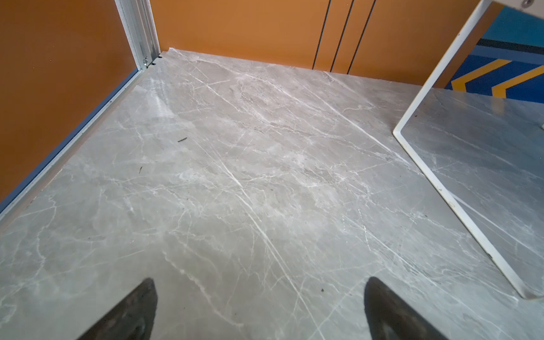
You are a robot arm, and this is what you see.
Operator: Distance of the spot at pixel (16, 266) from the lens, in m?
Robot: Approx. 0.153 metres.
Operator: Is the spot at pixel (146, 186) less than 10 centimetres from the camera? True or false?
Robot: False.
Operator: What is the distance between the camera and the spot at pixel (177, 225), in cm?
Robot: Approx. 19.1 centimetres.
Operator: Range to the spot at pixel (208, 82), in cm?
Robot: Approx. 34.7 centimetres.
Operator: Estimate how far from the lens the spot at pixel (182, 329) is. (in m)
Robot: Approx. 0.146 metres.
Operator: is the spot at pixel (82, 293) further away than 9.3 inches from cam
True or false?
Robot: False.
